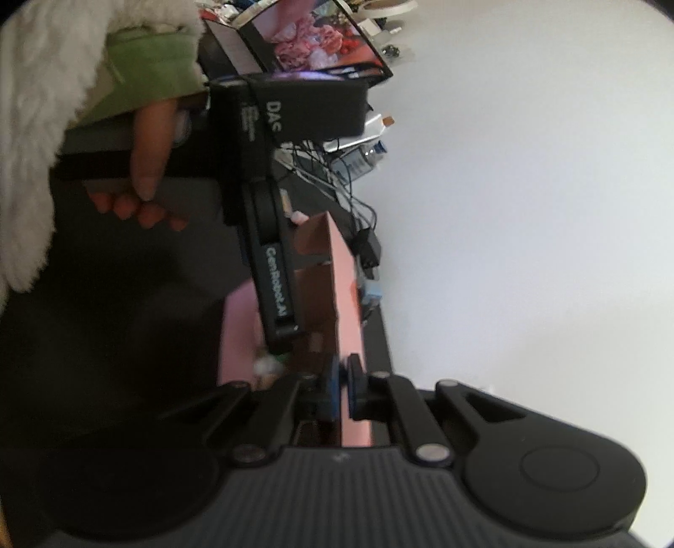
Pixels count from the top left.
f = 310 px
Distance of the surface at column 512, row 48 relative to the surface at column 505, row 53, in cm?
3.7

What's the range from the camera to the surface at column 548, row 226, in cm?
50.1

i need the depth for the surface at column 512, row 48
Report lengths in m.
0.624

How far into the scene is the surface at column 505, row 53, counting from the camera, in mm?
634

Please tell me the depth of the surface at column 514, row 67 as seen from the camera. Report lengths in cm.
60.9

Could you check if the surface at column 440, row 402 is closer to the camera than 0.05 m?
no

